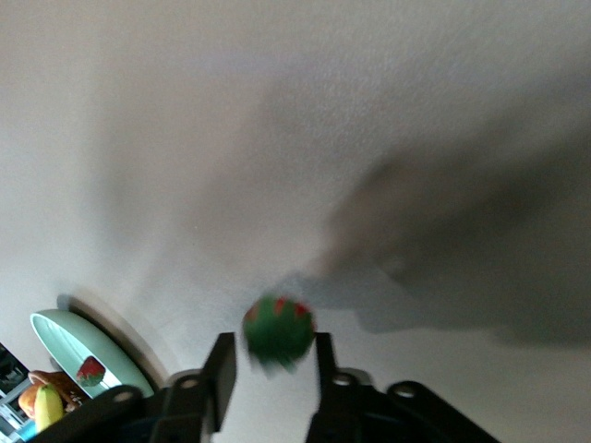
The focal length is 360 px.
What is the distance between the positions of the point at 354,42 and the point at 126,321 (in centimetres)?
30.9

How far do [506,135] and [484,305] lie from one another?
0.06m

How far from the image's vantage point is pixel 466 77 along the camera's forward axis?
0.09m

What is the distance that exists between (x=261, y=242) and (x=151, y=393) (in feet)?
0.99

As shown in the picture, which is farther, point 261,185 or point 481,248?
point 261,185

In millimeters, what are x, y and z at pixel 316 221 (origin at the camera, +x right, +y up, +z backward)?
(7, 1, -144)

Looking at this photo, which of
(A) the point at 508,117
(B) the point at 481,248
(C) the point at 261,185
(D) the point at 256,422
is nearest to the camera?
(A) the point at 508,117

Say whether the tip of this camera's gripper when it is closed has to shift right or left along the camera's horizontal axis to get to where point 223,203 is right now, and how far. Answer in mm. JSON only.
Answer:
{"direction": "left", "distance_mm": 24}

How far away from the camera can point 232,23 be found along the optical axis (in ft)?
0.39

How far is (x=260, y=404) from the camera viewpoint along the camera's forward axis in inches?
10.36

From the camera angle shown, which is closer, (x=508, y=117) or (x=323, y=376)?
(x=508, y=117)

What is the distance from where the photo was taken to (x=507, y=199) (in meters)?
0.10

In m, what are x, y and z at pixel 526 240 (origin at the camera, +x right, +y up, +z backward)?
(0.068, -0.005, -0.106)

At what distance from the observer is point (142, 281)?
0.846ft

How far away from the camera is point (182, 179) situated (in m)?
0.17

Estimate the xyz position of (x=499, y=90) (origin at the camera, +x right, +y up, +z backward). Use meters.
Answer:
(0.051, 0.034, -0.090)

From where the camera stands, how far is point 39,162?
0.795 feet

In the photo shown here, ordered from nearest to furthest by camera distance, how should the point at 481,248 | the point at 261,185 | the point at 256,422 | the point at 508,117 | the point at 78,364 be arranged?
the point at 508,117
the point at 481,248
the point at 261,185
the point at 256,422
the point at 78,364

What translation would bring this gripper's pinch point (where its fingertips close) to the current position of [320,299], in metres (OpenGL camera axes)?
(0.022, 0.024, -0.004)

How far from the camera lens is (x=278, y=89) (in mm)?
122

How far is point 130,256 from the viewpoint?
246mm

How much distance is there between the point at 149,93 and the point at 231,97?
0.05 metres

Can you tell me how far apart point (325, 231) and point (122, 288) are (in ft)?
0.69

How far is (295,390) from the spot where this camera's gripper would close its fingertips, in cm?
7.8

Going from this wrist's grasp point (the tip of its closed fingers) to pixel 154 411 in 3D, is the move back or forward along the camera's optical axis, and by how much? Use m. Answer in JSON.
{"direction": "back", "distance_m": 0.055}

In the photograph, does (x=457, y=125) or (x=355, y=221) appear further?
(x=355, y=221)

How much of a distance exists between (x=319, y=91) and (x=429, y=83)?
34mm
